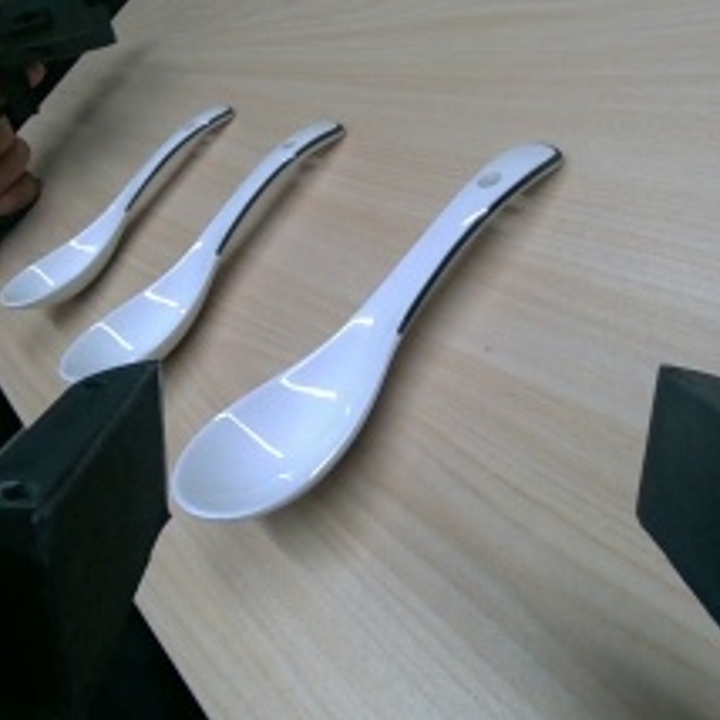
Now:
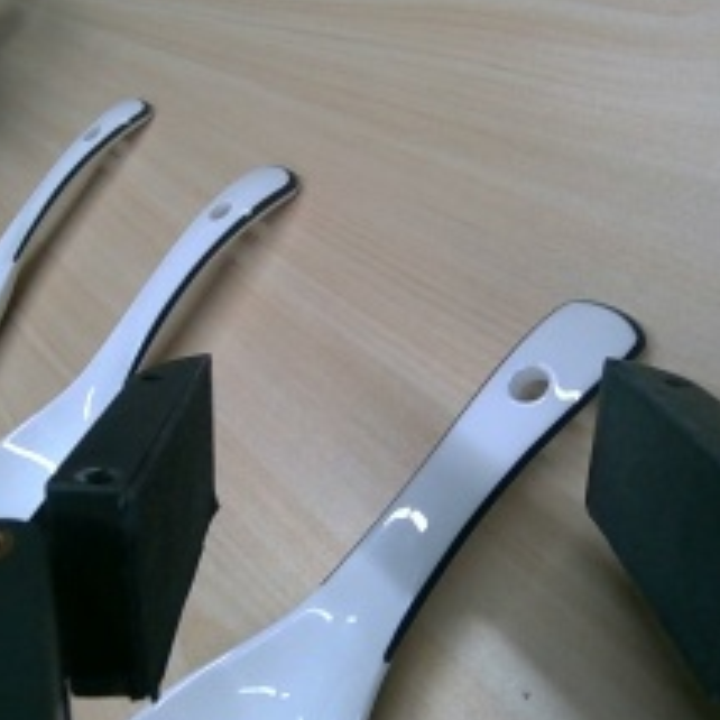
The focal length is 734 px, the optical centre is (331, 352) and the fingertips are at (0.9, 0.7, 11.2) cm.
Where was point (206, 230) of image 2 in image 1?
[278, 154]
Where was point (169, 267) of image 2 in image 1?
[246, 186]
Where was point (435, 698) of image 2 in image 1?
[430, 368]
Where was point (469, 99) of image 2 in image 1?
[459, 64]
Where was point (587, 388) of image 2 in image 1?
[522, 177]
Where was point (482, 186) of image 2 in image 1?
[467, 106]
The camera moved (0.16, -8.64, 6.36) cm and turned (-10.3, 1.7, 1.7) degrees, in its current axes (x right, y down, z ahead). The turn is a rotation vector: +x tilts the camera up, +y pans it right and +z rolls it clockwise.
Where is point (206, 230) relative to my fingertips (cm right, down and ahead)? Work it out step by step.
Match in image 1: (278, 154)
Lens distortion: small
Without the rotation = (278, 154) rotated by (10.3, -1.7, -1.7) degrees = (243, 5)
Parallax in y = 5 - 230 = -225 px
Pixels from centre = 5 - 352 = -347 px
Depth = (focal length * move down - pixels from centre * move ahead) / parallax = (734 * (-8.64) - (-347) * 6.36) / (-225) = (-6341.76 - (-2206.92)) / (-225) = -4134.84 / (-225) = 18.4 cm
Right of the camera = (x - centre x) * depth / focal length = (206 - 331) * 18.4 / 734 = -3.1 cm
Down from the camera = (y - centre y) * depth / focal length = (230 - 352) * 18.4 / 734 = -3.1 cm
Offset = (right, down, depth) - fingertips = (-3.1, -3.1, 18.4) - (0.9, 0.7, 11.2) = (-4.0, -3.8, 7.2) cm
If I closed now, would that point be between the fingertips? no
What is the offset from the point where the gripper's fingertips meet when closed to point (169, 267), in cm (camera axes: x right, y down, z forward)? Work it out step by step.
Match in image 1: (246, 186)
Lens distortion: small
Without the rotation = (246, 186) rotated by (10.3, -1.7, -1.7) degrees = (211, 42)
Parallax in y = 42 - 267 = -225 px
Pixels from centre = 42 - 352 = -310 px
Depth = (focal length * move down - pixels from centre * move ahead) / parallax = (734 * (-8.64) - (-310) * 6.36) / (-225) = (-6341.76 - (-1971.6)) / (-225) = -4370.16 / (-225) = 19.4 cm
Right of the camera = (x - centre x) * depth / focal length = (169 - 331) * 19.4 / 734 = -4.3 cm
Down from the camera = (y - centre y) * depth / focal length = (267 - 352) * 19.4 / 734 = -2.2 cm
Offset = (right, down, depth) - fingertips = (-4.3, -2.2, 19.4) - (0.9, 0.7, 11.2) = (-5.2, -2.9, 8.2) cm
If I closed now, would that point be between the fingertips? no
